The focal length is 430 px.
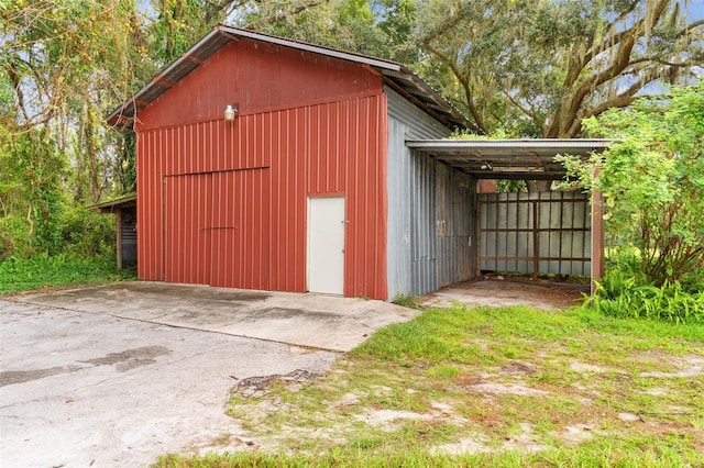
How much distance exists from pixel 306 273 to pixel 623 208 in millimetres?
4792

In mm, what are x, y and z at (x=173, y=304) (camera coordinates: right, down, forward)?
(-2764, 1097, 6668)

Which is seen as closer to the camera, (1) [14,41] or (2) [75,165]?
(1) [14,41]

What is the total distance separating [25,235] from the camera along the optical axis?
1048 cm

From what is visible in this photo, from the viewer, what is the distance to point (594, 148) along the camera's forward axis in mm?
6566

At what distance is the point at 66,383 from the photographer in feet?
11.0

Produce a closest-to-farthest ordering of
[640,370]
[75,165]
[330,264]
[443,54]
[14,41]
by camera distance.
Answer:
[640,370], [14,41], [330,264], [443,54], [75,165]

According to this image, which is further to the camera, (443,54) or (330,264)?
(443,54)

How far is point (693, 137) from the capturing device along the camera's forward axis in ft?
17.7

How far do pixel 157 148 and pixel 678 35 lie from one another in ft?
39.3

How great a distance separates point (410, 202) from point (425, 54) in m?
7.27

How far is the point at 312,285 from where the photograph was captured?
7.43 meters

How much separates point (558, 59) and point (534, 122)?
2.18 meters

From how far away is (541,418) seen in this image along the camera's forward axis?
279 centimetres

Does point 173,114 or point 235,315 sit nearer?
point 235,315

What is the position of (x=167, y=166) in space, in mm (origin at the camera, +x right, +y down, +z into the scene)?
(-3933, -1444, 9203)

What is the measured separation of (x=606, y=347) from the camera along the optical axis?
4.49 m

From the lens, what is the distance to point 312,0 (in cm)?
1294

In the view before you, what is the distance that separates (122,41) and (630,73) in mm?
12242

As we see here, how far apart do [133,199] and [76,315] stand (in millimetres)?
4898

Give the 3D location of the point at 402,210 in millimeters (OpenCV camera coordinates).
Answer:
(827, -391, 7125)

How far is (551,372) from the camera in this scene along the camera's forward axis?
146 inches

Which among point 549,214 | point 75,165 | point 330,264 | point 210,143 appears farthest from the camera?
point 75,165
